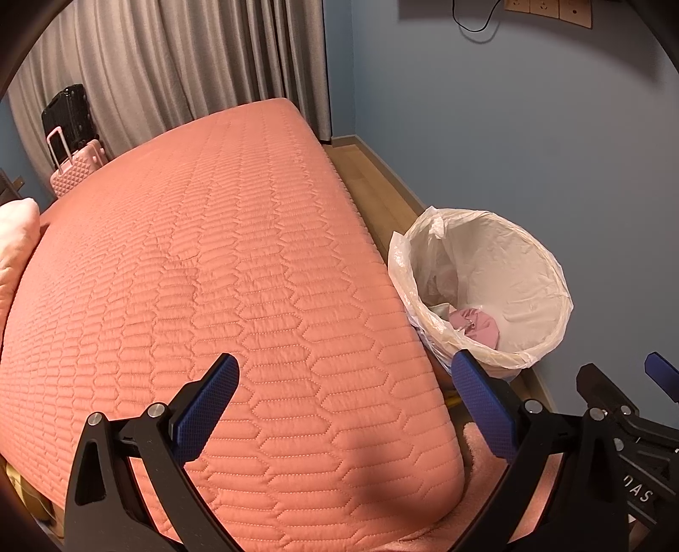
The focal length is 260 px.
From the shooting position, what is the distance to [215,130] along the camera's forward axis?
2.415 feet

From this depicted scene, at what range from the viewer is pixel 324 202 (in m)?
0.411

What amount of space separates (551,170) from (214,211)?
29.21 inches

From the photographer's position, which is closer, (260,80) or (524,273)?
(524,273)

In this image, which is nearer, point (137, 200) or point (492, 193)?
point (137, 200)

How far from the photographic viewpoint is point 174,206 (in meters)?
0.438

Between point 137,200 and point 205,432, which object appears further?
point 137,200

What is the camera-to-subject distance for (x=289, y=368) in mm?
243

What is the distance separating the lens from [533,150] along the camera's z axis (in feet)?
1.545

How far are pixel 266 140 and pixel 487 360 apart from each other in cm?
68.8

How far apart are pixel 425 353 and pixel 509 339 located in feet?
0.761

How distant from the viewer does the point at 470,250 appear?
0.412m

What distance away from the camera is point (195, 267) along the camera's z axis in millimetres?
335

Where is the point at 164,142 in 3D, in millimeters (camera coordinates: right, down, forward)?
(-752, -561, 779)

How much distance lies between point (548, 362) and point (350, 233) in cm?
69.3

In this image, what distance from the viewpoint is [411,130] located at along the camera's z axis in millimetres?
1000

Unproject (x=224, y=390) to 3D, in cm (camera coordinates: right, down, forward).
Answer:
(-4.7, 4.4, 8.7)

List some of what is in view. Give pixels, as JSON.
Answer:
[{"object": "white pillow", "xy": [15, 246]}, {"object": "black suitcase", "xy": [68, 115]}]
